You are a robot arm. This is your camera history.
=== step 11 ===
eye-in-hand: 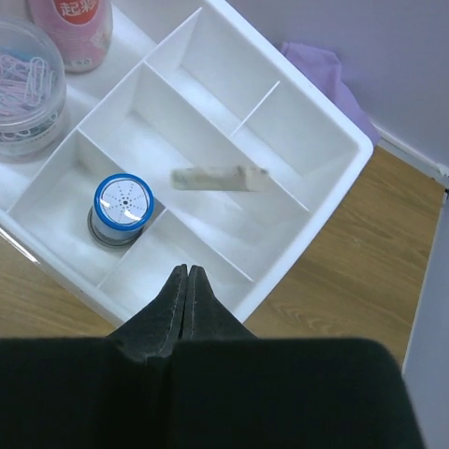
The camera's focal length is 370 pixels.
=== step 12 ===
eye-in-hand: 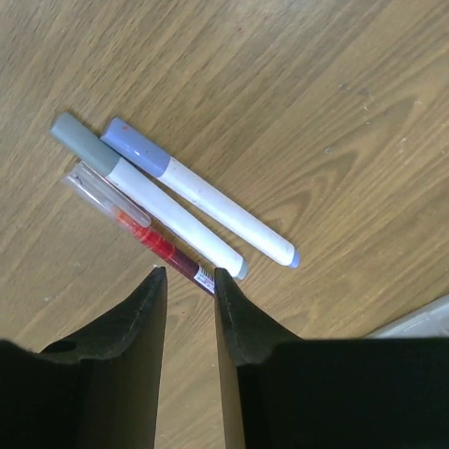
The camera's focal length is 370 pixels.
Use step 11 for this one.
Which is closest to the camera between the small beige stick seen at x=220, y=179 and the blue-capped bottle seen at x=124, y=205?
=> The blue-capped bottle.
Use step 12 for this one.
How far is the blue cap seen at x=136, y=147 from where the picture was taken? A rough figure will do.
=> 6 inches.
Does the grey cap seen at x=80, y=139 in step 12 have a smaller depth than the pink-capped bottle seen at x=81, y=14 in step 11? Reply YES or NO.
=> YES.
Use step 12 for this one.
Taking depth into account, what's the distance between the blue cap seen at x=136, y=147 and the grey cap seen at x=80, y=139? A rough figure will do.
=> 1 inch.
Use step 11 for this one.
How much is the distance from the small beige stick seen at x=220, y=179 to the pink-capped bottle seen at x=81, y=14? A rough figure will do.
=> 5 inches.
